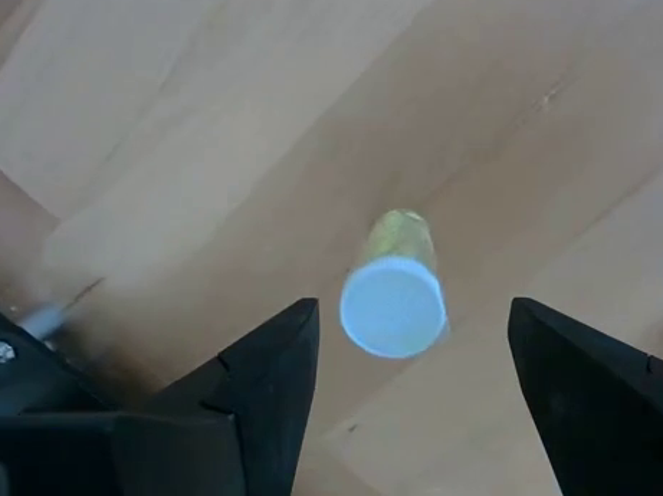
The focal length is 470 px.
Prompt: From this vantage point, how far off is the upright yellowish bottle in millimeters? Leave out the unit.
Response: 119

Prompt: Before I do anything, I need to know how wide the upright yellowish bottle is. Use millimeters. Leave out the unit.
Response: 24

